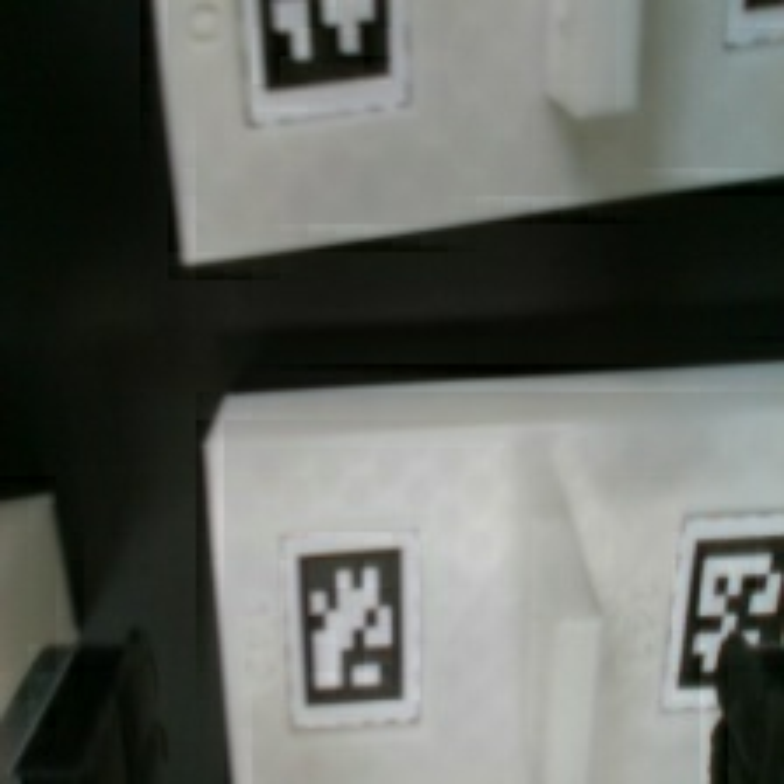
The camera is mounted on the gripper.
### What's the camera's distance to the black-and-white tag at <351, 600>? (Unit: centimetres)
10.4

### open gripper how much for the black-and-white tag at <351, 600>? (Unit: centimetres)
2.5

